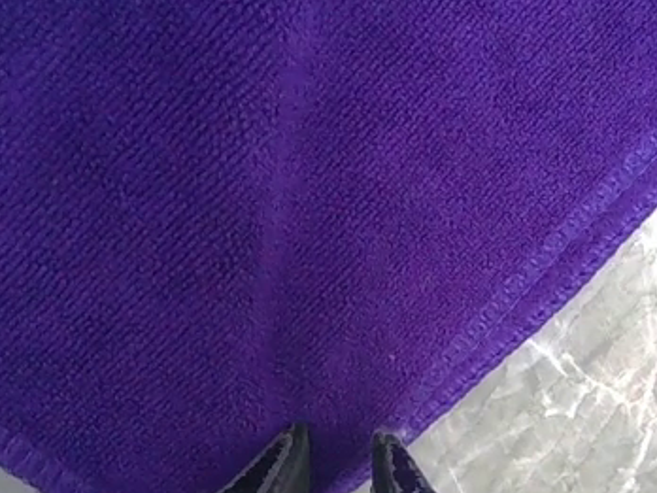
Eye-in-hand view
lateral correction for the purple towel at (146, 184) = 3.0 cm left
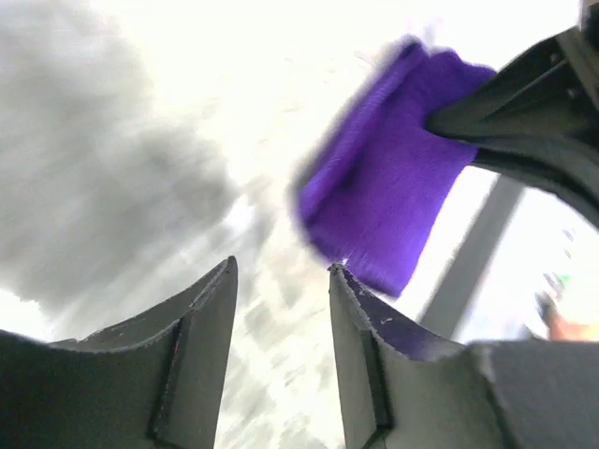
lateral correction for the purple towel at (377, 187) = 4.8 cm right
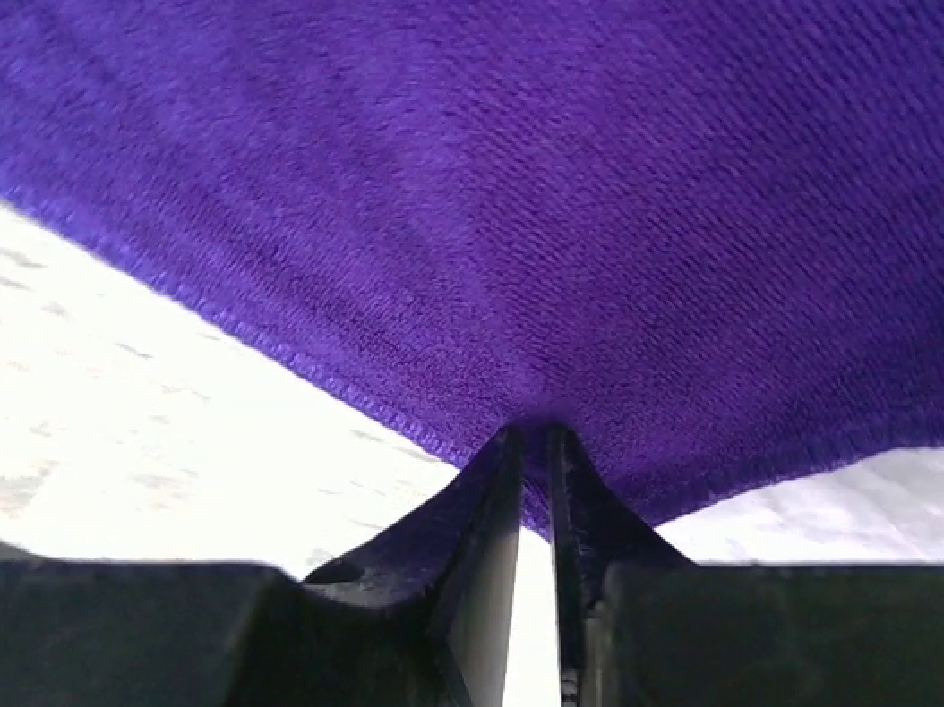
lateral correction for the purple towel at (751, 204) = 3.2 cm right
